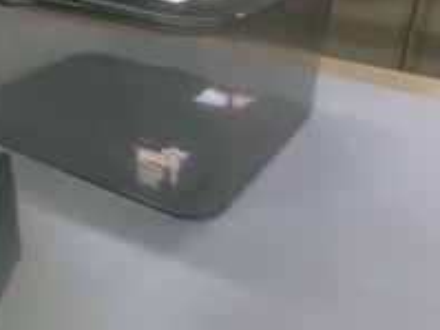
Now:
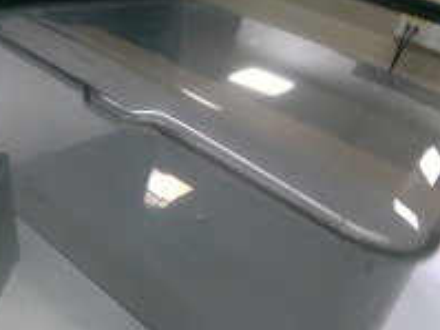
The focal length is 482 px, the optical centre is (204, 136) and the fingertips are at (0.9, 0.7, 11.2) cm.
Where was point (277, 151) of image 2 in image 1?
out of view
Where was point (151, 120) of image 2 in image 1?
out of view
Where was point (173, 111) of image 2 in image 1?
out of view
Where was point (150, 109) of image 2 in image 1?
out of view
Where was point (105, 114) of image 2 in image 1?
out of view
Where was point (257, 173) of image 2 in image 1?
[104, 6]
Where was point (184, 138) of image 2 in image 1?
[54, 1]
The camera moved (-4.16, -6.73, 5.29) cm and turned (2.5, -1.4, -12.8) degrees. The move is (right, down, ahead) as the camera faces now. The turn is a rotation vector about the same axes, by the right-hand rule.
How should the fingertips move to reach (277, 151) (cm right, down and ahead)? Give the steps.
Match in image 1: out of view, so can't triangulate
Depth ≈ 16.9 cm
Right of the camera = (x - centre x) · depth / focal length = (277 - 204) · 16.9 / 482 = 2.6 cm
Down from the camera = (y - centre y) · depth / focal length = (151 - 136) · 16.9 / 482 = 0.5 cm
From the fingertips = (right, down, depth) - fingertips = (2.6, 0.5, 16.9) - (0.9, 0.7, 11.2) = (1.7, -0.2, 5.7) cm
Is that point where the fingertips would close? no
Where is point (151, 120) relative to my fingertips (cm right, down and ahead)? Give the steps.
Match in image 1: out of view, so can't triangulate
Depth ≈ 18.2 cm
Right of the camera = (x - centre x) · depth / focal length = (151 - 204) · 18.2 / 482 = -2.0 cm
Down from the camera = (y - centre y) · depth / focal length = (120 - 136) · 18.2 / 482 = -0.6 cm
From the fingertips = (right, down, depth) - fingertips = (-2.0, -0.6, 18.2) - (0.9, 0.7, 11.2) = (-2.9, -1.3, 7.0) cm
Is that point where the fingertips would close? no
